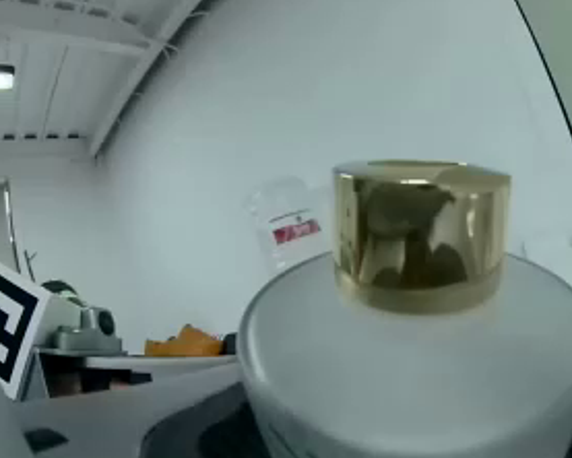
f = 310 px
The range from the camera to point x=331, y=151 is 1.4 meters.
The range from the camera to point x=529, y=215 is 0.8 meters.
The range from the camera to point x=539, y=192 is 0.8 meters.
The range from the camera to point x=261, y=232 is 1.3 meters.
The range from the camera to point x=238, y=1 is 1.8 meters.
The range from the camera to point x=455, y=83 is 0.9 meters.
